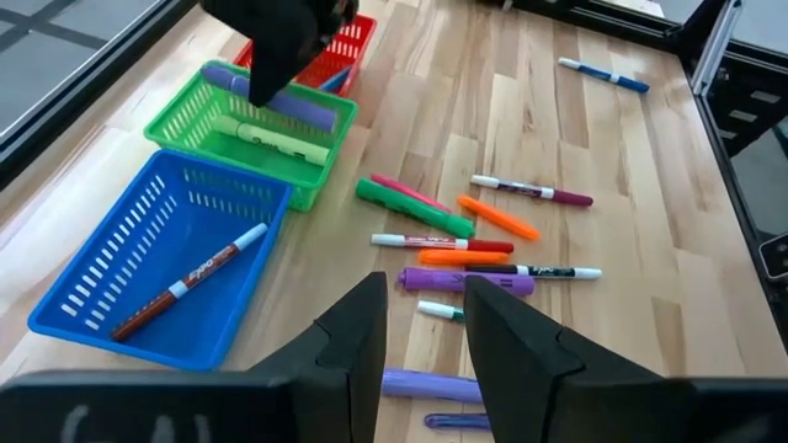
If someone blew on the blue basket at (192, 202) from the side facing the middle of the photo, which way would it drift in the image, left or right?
left
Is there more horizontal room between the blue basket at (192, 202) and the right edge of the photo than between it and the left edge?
yes
